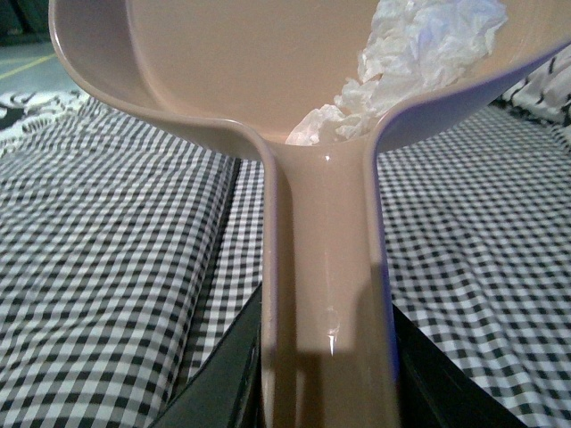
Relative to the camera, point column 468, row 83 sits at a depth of three inches.
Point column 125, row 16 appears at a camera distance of seven inches.
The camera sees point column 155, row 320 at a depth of fifteen inches.
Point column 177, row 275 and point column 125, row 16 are thirteen inches apart.
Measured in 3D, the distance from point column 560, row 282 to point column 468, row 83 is twenty inches.
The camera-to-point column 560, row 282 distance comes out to eighteen inches.
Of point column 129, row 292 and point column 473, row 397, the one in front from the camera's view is point column 473, row 397.
